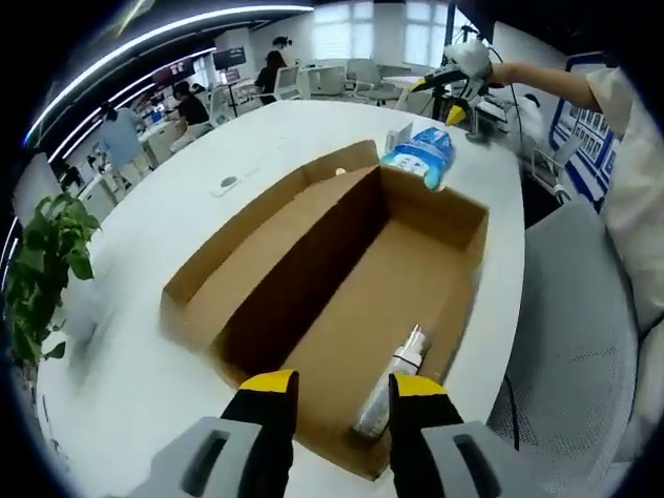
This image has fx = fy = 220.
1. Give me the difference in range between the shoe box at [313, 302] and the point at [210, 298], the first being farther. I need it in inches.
1.5 inches.
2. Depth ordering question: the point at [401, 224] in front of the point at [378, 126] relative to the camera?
Yes.
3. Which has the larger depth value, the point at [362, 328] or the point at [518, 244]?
The point at [518, 244].
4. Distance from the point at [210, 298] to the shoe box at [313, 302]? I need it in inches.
4.6 inches.
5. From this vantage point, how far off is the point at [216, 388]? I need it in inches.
7.5 inches.
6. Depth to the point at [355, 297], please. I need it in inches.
9.9 inches.
